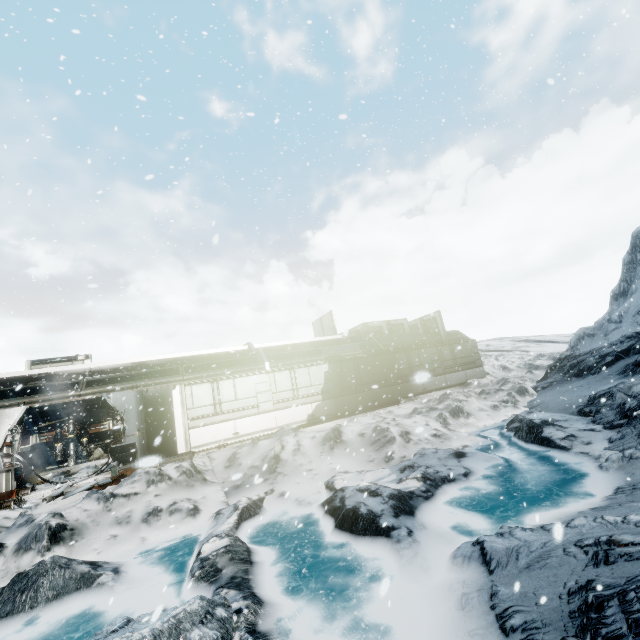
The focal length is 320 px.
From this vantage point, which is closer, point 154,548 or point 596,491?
point 596,491

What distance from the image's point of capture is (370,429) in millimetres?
11469

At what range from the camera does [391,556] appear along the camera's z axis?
4.96 metres

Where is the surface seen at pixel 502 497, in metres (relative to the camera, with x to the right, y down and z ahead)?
(3.74, 3.64, 6.57)

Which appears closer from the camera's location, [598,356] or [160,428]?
[160,428]

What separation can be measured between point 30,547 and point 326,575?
6505mm

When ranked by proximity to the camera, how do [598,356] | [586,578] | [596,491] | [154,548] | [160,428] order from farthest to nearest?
[598,356] > [160,428] > [154,548] > [596,491] > [586,578]

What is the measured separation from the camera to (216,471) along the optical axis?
10.9m

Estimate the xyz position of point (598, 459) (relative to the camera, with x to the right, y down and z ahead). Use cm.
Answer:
(603, 302, 693)

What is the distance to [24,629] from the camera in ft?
16.4

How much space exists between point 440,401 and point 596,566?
38.0ft

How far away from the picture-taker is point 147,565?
6352mm

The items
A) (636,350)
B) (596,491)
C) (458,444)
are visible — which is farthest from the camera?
(636,350)

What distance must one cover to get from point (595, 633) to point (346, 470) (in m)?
7.34

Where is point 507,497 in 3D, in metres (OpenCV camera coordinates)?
(3.85, 3.64, 6.57)

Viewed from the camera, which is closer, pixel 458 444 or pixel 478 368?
pixel 458 444

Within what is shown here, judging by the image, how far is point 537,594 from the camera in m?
3.31

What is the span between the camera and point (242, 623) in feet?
12.5

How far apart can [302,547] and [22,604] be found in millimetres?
4657

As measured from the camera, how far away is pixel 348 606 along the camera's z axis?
4.28 m

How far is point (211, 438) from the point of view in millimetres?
13156

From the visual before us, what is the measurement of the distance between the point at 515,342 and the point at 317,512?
174 ft

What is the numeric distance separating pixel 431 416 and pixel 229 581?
33.6ft
